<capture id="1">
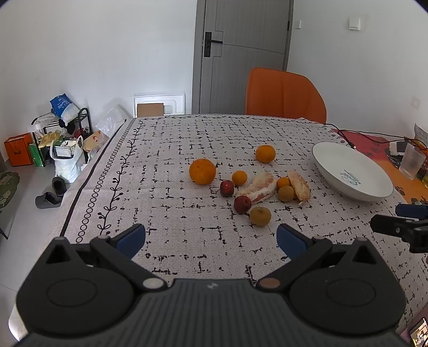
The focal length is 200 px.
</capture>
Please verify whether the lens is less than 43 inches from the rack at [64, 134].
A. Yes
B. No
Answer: B
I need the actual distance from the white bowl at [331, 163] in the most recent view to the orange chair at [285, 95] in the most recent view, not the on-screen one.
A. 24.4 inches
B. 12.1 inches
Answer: A
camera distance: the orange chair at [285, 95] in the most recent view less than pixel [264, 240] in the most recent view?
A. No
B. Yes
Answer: A
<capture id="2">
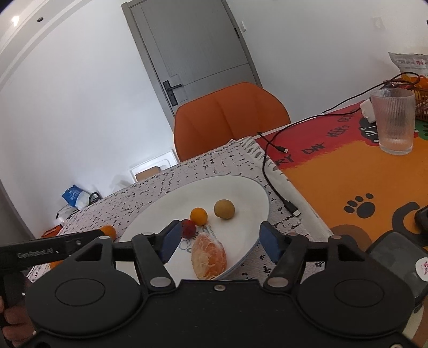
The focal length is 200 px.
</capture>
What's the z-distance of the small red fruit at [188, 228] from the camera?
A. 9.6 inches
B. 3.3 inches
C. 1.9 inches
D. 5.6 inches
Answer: A
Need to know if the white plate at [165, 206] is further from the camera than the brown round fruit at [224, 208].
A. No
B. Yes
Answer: B
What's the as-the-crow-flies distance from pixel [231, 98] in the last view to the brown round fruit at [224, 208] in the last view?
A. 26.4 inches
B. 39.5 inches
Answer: A
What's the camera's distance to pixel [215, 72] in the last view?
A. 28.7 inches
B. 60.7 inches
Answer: B
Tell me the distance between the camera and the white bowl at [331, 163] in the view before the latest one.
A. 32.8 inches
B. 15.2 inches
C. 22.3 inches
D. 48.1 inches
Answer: B
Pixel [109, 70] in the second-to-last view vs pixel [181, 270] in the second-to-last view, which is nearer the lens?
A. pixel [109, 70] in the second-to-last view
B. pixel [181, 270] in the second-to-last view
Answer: B
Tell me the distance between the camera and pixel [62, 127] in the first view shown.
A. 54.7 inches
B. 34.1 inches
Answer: A
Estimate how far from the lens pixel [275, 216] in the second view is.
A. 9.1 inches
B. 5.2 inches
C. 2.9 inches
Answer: A
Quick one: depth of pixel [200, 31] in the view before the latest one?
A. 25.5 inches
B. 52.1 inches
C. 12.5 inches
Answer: B
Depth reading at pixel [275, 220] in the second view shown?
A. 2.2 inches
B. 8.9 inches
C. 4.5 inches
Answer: B
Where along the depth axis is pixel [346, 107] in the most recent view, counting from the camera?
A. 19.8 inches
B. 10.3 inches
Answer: A
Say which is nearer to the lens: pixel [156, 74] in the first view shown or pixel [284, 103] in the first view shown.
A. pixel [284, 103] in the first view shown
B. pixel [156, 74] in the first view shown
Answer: A
